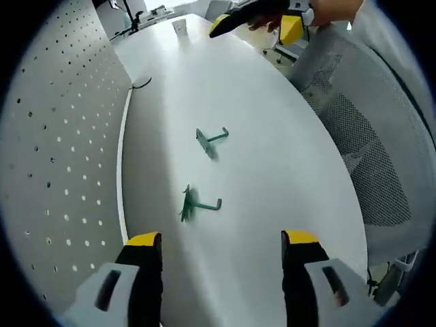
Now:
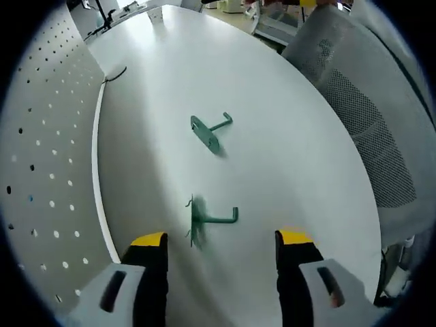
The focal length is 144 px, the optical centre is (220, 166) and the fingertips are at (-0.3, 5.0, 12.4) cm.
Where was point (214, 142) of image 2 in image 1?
[210, 150]
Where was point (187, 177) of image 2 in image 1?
[188, 173]
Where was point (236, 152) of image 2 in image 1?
[227, 159]
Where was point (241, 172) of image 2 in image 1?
[229, 174]
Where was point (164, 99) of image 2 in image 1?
[179, 111]
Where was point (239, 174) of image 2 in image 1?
[227, 175]
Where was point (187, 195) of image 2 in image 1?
[185, 185]
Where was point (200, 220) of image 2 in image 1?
[191, 204]
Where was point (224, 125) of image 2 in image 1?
[221, 137]
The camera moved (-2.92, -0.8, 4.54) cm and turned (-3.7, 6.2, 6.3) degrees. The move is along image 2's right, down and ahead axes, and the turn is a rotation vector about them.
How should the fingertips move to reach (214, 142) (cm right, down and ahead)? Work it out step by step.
In image 1: (210, 150)
Lens distortion: small
Corrected for the turn = (210, 150) rotated by (3.7, -6.2, -6.3) degrees = (192, 142)
Disparity in x = 192 − 214 = -22 px
Pixels from centre = 192 − 220 = -28 px
Depth = (focal length × move right − pixels from centre × move ahead) / disparity = (144 × (-2.92) − (-28) × 4.54) / (-22) = (-420.48 − (-127.12)) / (-22) = -293.36 / (-22) = 13.3 cm
Right of the camera = (x − centre x) × depth / focal length = (214 − 220) × 13.3 / 144 = -0.6 cm
Down from the camera = (y − centre y) × depth / focal length = (142 − 166) × 13.3 / 144 = -2.2 cm
From the fingertips = (right, down, depth) − fingertips = (-0.6, -2.2, 13.3) − (-0.3, 5.0, 12.4) = (-0.3, -7.2, 0.9) cm
Between the fingers? no
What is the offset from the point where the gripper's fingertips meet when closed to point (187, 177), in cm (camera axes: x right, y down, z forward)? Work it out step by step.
In image 1: (188, 173)
Lens distortion: small
Corrected for the turn = (188, 173) rotated by (3.7, -6.2, -6.3) degrees = (172, 168)
Disparity in x = 172 − 187 = -15 px
Pixels from centre = 172 − 220 = -48 px
Depth = (focal length × move right − pixels from centre × move ahead) / disparity = (144 × (-2.92) − (-48) × 4.54) / (-15) = (-420.48 − (-217.92)) / (-15) = -202.56 / (-15) = 13.5 cm
Right of the camera = (x − centre x) × depth / focal length = (187 − 220) × 13.5 / 144 = -3.1 cm
Down from the camera = (y − centre y) × depth / focal length = (177 − 166) × 13.5 / 144 = 1.0 cm
From the fingertips = (right, down, depth) − fingertips = (-3.1, 1.0, 13.5) − (-0.3, 5.0, 12.4) = (-2.8, -4.0, 1.1) cm
Between the fingers? no
